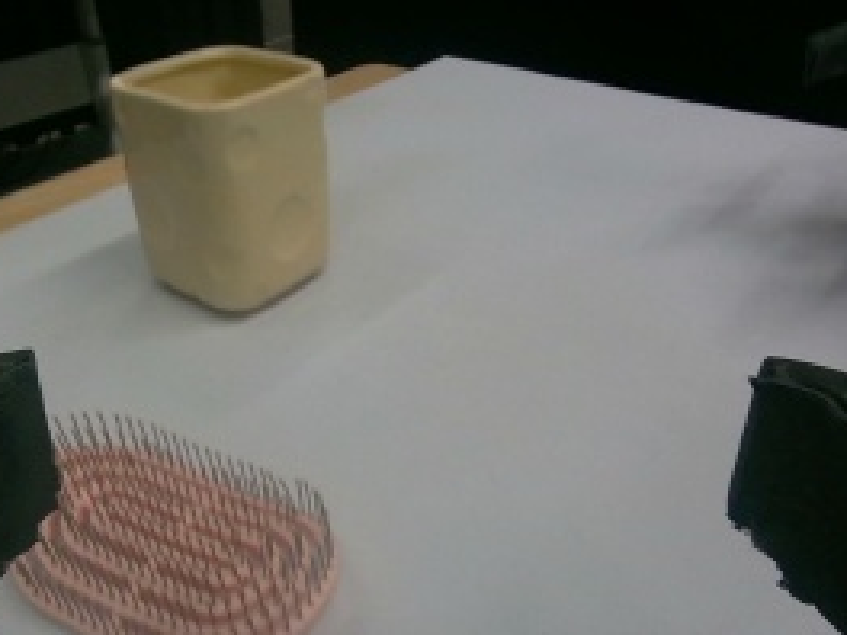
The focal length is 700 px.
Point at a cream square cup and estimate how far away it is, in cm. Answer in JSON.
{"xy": [216, 107], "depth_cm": 29.1}
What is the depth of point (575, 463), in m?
0.27
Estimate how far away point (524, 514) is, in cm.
25.5
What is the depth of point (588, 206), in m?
0.45
